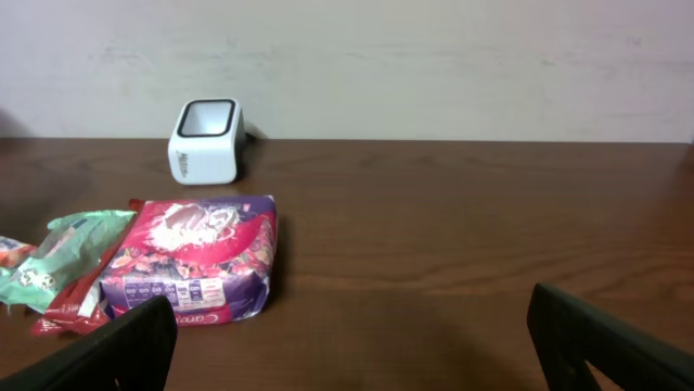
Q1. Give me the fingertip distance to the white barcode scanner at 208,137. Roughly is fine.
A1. 42cm, roughly.

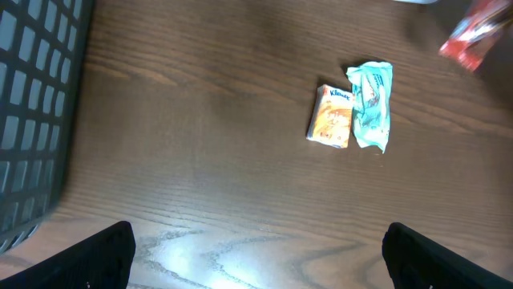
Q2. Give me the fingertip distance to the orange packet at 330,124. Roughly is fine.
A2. 26cm, roughly.

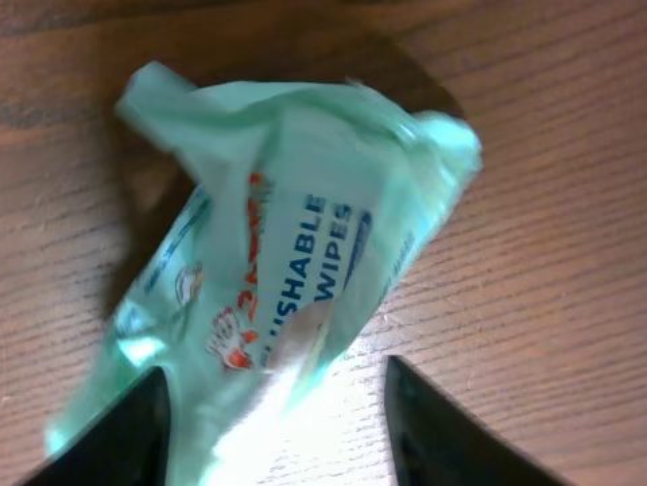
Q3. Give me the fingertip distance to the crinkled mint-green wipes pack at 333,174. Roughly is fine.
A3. 5cm, roughly.

